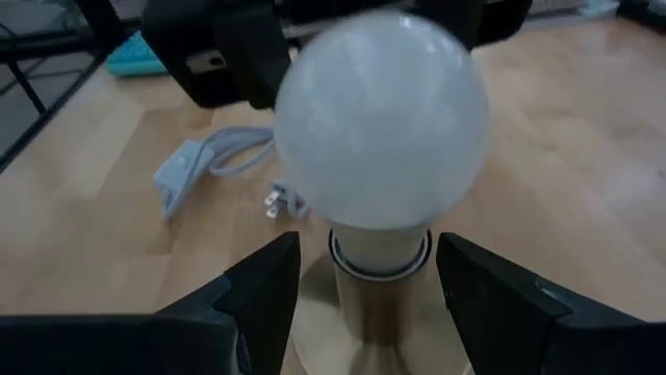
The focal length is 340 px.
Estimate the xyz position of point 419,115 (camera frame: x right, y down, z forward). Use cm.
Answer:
(1.9, -1.6, 7.5)

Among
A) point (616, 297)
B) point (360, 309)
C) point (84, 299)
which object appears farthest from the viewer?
point (84, 299)

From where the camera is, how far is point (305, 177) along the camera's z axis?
0.281 feet

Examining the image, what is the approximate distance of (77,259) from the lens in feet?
0.795

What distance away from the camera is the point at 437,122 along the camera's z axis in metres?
0.076

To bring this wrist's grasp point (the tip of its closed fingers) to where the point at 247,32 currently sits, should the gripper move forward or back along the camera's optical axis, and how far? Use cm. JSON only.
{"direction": "forward", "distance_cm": 4.2}

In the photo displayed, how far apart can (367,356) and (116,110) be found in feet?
1.274

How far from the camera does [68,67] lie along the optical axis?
0.505m

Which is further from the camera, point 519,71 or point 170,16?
point 519,71

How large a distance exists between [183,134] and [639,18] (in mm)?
549

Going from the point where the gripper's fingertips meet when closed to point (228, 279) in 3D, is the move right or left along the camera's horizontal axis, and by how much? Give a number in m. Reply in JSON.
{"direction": "left", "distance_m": 0.034}

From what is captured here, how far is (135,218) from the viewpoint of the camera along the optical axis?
0.872ft

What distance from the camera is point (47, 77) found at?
0.485m

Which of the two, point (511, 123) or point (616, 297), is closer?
point (616, 297)

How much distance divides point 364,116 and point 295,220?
18.1cm

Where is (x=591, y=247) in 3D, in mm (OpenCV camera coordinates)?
(158, 35, 209)

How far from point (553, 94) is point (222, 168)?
1.051 ft

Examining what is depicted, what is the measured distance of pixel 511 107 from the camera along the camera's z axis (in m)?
0.321

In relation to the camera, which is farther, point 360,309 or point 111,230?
point 111,230

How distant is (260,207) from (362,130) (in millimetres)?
197

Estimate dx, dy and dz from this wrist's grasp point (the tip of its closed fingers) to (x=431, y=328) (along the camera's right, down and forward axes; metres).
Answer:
(0.041, 0.056, 0.074)

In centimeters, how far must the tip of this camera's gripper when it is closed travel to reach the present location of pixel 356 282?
2.8

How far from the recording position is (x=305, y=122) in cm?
8.1

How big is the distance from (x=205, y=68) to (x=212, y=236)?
0.121 m

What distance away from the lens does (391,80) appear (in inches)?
2.96

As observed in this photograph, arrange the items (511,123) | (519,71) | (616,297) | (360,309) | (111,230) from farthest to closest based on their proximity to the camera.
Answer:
1. (519,71)
2. (511,123)
3. (111,230)
4. (616,297)
5. (360,309)

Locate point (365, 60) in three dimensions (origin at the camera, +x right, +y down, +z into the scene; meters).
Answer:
(0.007, -0.029, 0.077)
